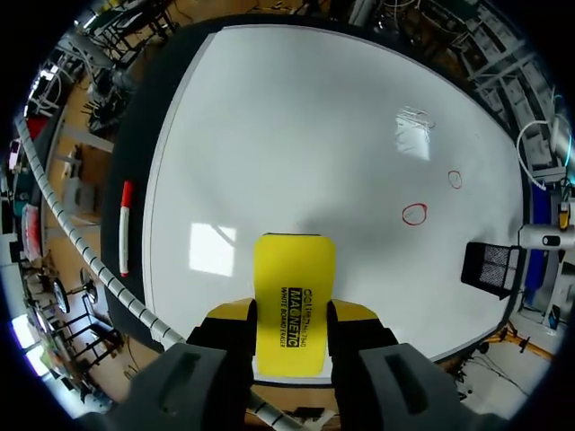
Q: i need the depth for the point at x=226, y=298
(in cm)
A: Approximately 20.5 cm.
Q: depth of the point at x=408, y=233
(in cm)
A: Approximately 21.1 cm.
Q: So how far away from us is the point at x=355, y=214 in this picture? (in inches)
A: Approximately 8.2 in.
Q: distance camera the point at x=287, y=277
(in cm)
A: Approximately 10.1 cm.
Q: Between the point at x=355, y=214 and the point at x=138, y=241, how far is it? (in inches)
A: Approximately 11.5 in.
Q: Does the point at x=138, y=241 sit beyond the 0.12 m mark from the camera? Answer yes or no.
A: Yes.
